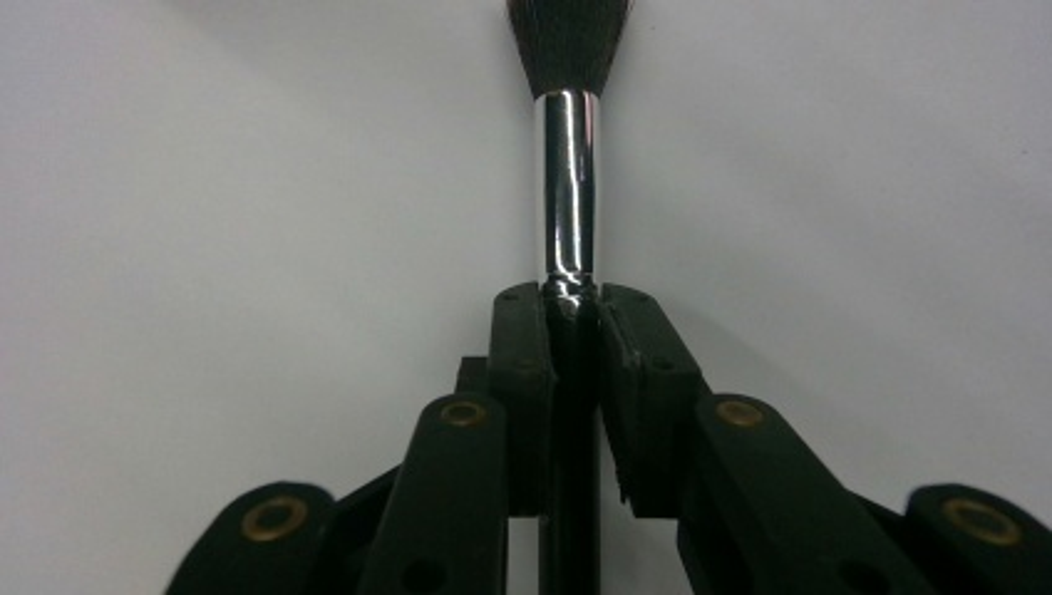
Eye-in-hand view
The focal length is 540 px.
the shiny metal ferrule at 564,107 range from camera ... 9.0cm.
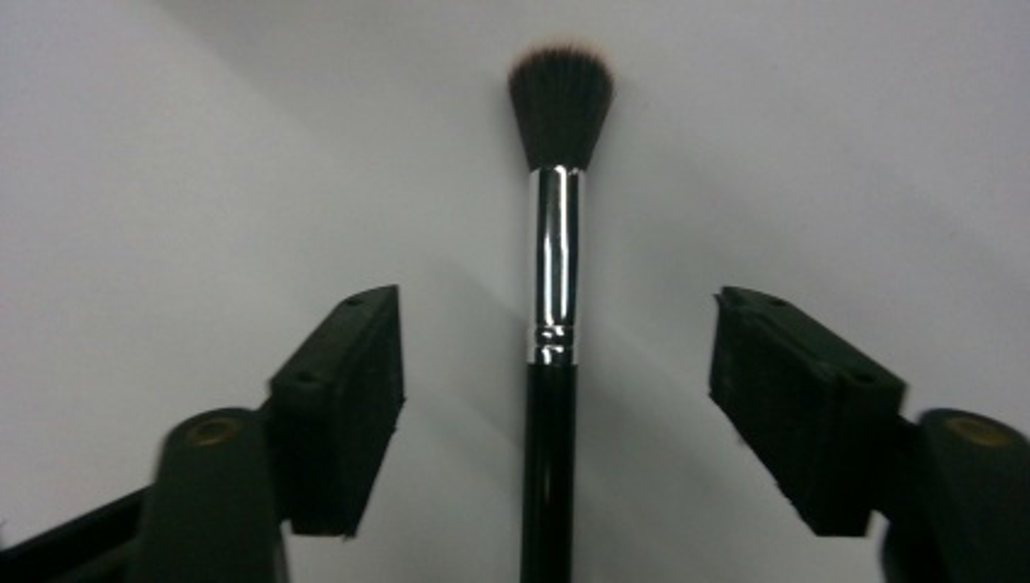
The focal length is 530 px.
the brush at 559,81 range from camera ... 12.1cm.
